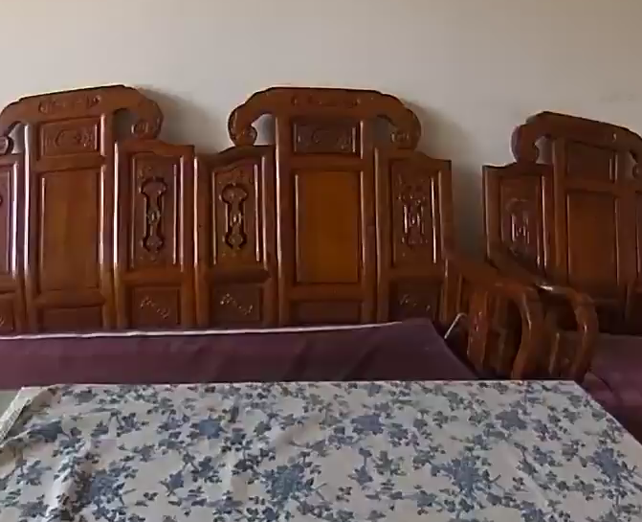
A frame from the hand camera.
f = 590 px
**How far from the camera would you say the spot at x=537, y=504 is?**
63.9 centimeters

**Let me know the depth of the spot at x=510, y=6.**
162.0 centimeters

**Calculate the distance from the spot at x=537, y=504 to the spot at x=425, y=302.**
100.4 centimeters

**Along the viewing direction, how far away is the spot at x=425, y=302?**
162.8 centimeters

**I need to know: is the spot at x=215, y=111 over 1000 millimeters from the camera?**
yes

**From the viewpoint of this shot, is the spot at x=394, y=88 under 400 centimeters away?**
yes

